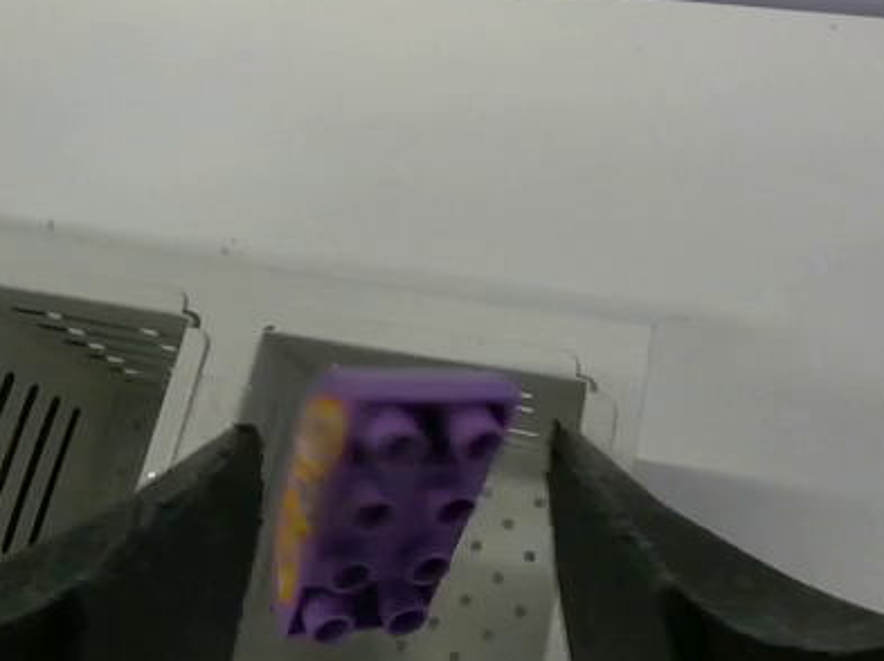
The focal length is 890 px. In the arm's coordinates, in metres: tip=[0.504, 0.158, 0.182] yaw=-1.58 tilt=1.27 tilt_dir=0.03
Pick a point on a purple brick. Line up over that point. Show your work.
Purple brick: pixel (381, 506)
Spot straight below the gripper: (399, 451)
Error right in the picture ≈ -0.005 m
Error up in the picture ≈ -0.007 m
Picture right, in the arm's axes = (cos(yaw), sin(yaw)) = (cos(-1.58), sin(-1.58)) = (-0.009, -1.000)
Picture up, in the arm's axes = (-sin(yaw), cos(yaw)) = (1.000, -0.009)
Move = error right × picture right + error up × picture up = -0.005 × (-0.009, -1.000) + (-0.007) × (1.000, -0.009) = (-0.007, 0.005) m
New position = tip + move = (0.504, 0.158) + (-0.007, 0.005) = (0.497, 0.163) m
Length of the move = √((-0.007)² + 0.005²) = 0.009 m
Already lined up (within 0.02 m)? 0.009 < 0.02, so yes
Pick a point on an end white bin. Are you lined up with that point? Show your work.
End white bin: pixel (482, 641)
Spot straight below the gripper: (399, 451)
Error right in the picture ≈ 0.000 m
Error up in the picture ≈ -0.021 m
Picture right, in the arm's axes = (cos(yaw), sin(yaw)) = (cos(-1.58), sin(-1.58)) = (-0.009, -1.000)
Picture up, in the arm's axes = (-sin(yaw), cos(yaw)) = (1.000, -0.009)
Move = error right × picture right + error up × picture up = 0.000 × (-0.009, -1.000) + (-0.021) × (1.000, -0.009) = (-0.021, 0.000) m
New position = tip + move = (0.504, 0.158) + (-0.021, 0.000) = (0.483, 0.158) m
Length of the move = √((-0.021)² + 0.000²) = 0.021 m
Lined up (within 0.02 m)? 0.021 ≥ 0.02, so no
